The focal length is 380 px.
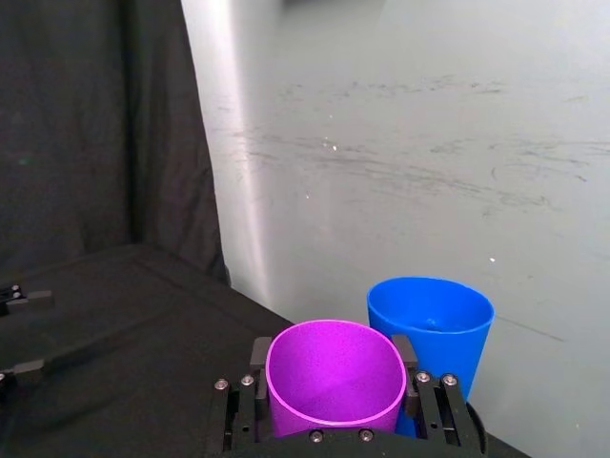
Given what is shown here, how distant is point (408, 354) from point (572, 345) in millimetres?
486

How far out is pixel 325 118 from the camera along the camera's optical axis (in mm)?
728

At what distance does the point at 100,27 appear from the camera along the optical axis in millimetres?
679

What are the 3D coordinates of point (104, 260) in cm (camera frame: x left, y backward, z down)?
(38.6, -72.0, 5.8)

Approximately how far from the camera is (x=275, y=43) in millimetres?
773

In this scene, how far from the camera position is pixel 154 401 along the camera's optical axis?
0.38 metres

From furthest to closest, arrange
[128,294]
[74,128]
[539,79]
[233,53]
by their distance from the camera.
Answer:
[233,53]
[74,128]
[128,294]
[539,79]

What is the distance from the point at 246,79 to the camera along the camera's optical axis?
88.0 cm

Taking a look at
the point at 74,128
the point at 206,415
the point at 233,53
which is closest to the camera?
the point at 206,415

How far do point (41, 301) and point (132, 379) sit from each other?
13.0 cm

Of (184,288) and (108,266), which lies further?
(108,266)

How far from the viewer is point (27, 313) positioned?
543mm

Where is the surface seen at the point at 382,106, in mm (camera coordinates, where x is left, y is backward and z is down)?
(-130, -624, -205)

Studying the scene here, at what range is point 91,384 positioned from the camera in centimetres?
40.2

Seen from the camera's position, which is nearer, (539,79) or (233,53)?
(539,79)

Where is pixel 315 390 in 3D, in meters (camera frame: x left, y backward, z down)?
(-0.005, -0.169, 0.073)

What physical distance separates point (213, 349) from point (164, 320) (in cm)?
10.7

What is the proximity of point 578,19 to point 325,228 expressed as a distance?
1.735ft

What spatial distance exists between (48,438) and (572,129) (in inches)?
25.05

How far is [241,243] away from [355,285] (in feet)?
1.45

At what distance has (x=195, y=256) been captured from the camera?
0.87m

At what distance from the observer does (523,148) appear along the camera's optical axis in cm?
48.1

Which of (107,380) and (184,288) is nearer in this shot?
(107,380)
